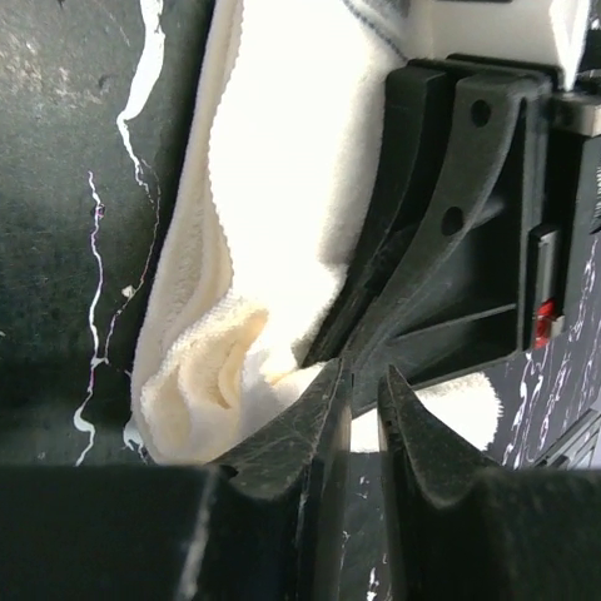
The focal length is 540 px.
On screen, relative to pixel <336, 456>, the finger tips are higher.
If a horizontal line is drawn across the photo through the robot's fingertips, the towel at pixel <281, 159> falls above it.
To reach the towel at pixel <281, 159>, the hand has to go left.
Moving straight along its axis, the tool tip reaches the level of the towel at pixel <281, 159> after 5.4 cm.
